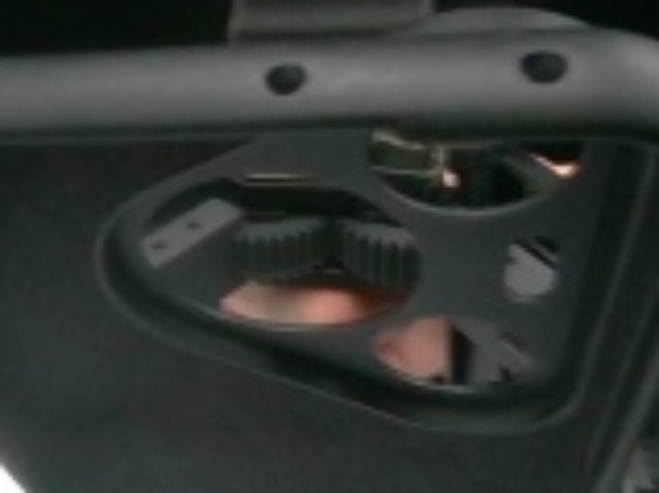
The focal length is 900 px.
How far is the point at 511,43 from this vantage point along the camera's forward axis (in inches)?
2.63

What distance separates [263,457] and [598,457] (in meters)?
0.040

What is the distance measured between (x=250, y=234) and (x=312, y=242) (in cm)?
1.4

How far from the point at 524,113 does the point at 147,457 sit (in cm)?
7.7

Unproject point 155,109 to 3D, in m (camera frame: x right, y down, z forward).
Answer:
(-0.015, -0.012, 0.078)

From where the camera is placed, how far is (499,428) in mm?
107

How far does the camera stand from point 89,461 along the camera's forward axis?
12.2 centimetres

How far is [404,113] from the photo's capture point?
0.066 meters

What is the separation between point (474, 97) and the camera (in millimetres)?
66

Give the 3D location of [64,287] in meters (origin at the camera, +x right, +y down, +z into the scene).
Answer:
(-0.028, 0.004, 0.091)

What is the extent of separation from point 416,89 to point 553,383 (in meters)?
0.047

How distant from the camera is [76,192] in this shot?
8.2cm

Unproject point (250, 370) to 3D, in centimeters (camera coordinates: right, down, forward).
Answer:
(-0.9, 1.4, 10.2)

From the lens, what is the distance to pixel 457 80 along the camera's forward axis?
6.5 centimetres

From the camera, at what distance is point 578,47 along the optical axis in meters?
0.067

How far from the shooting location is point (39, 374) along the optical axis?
104 millimetres
